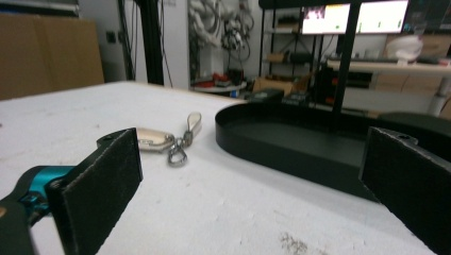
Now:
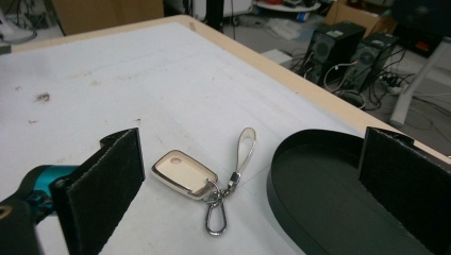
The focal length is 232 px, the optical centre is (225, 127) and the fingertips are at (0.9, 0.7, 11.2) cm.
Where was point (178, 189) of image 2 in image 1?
[141, 146]
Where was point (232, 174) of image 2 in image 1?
[186, 131]
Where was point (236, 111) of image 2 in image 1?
[183, 112]
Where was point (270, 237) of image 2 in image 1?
[224, 160]
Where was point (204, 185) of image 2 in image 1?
[163, 141]
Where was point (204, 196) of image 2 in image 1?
[165, 146]
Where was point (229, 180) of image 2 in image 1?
[184, 134]
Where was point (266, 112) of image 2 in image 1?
[208, 110]
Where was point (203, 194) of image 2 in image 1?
[164, 145]
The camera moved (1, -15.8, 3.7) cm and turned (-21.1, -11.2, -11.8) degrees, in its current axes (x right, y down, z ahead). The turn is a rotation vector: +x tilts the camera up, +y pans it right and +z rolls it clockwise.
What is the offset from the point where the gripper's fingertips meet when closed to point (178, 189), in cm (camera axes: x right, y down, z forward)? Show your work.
Same point in image 1: (141, 146)
Lens distortion: small
Corrected for the turn = (141, 146) rotated by (21.1, 11.2, 11.8) degrees = (194, 47)
Shift in y = 47 - 189 = -142 px
Pixels from centre = 47 - 127 = -80 px
Depth = (focal length · move down - pixels from centre · move ahead) / shift = (232 · (-15.8) - (-80) · 3.7) / (-142) = (-3665.6 - (-296)) / (-142) = -3369.6 / (-142) = 23.7 cm
Right of the camera = (x - centre x) · depth / focal length = (178 - 225) · 23.7 / 232 = -4.8 cm
Down from the camera = (y - centre y) · depth / focal length = (189 - 127) · 23.7 / 232 = 6.3 cm
From the fingertips = (right, down, depth) - fingertips = (-4.8, 6.3, 23.7) - (0.9, 0.7, 11.2) = (-5.7, 5.6, 12.5) cm
If I closed now, would that point be between the fingertips? no
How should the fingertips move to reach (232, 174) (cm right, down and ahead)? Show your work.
Same point in image 1: (186, 131)
Lens distortion: small
Corrected for the turn = (186, 131) rotated by (21.1, 11.2, 11.8) degrees = (240, 39)
Shift in y = 39 - 174 = -135 px
Pixels from centre = 39 - 127 = -88 px
Depth = (focal length · move down - pixels from centre · move ahead) / shift = (232 · (-15.8) - (-88) · 3.7) / (-135) = (-3665.6 - (-325.6)) / (-135) = -3340 / (-135) = 24.7 cm
Right of the camera = (x - centre x) · depth / focal length = (232 - 225) · 24.7 / 232 = 0.7 cm
Down from the camera = (y - centre y) · depth / focal length = (174 - 127) · 24.7 / 232 = 5.0 cm
From the fingertips = (right, down, depth) - fingertips = (0.7, 5.0, 24.7) - (0.9, 0.7, 11.2) = (-0.2, 4.3, 13.5) cm
If I closed now, would that point be between the fingertips? no
